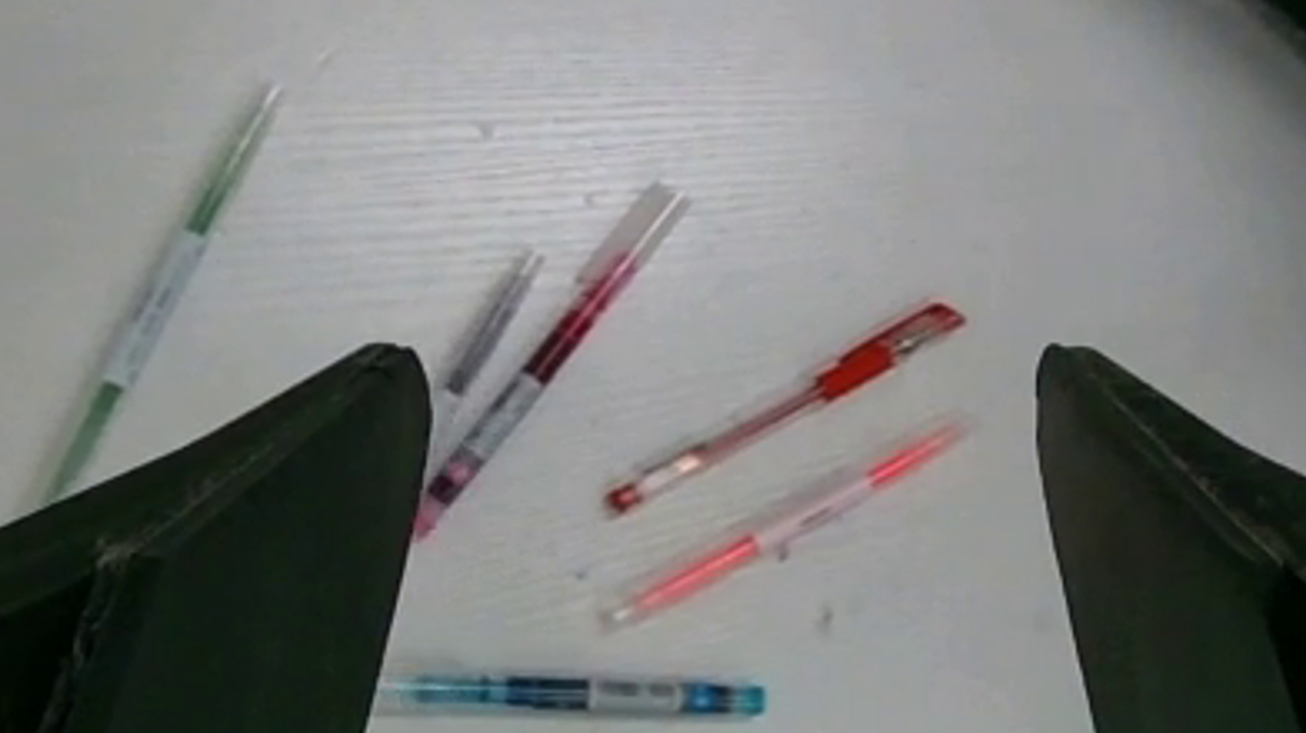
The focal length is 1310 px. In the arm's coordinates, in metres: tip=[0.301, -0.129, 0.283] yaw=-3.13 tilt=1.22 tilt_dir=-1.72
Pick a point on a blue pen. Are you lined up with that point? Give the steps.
Blue pen: pixel (581, 694)
Spot straight below the gripper: (388, 532)
Offset right in the picture ≈ 0.060 m
Offset up in the picture ≈ -0.048 m
Picture right, in the arm's axes = (cos(yaw), sin(yaw)) = (cos(-3.13), sin(-3.13)) = (-1.000, -0.012)
Picture up, in the arm's axes = (-sin(yaw), cos(yaw)) = (0.012, -1.000)
Move = offset right · picture right + offset up · picture up = 0.060 · (-1.000, -0.012) + (-0.048) · (0.012, -1.000) = (-0.061, 0.047) m
Target = tip + move = (0.301, -0.129) + (-0.061, 0.047) = (0.240, -0.082) m
Length of the move = √((-0.061)² + 0.047²) = 0.077 m
Lined up (within 0.02 m)? 0.077 ≥ 0.02, so no
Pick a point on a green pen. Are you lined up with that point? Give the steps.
Green pen: pixel (138, 341)
Spot straight below the gripper: (388, 532)
Offset right in the picture ≈ -0.074 m
Offset up in the picture ≈ 0.051 m
Picture right, in the arm's axes = (cos(yaw), sin(yaw)) = (cos(-3.13), sin(-3.13)) = (-1.000, -0.012)
Picture up, in the arm's axes = (-sin(yaw), cos(yaw)) = (0.012, -1.000)
Move = offset right · picture right + offset up · picture up = -0.074 · (-1.000, -0.012) + 0.051 · (0.012, -1.000) = (0.075, -0.050) m
Target = tip + move = (0.301, -0.129) + (0.075, -0.050) = (0.376, -0.179) m
Length of the move = √(0.075² + (-0.050)²) = 0.090 m
Lined up (within 0.02 m)? 0.090 ≥ 0.02, so no
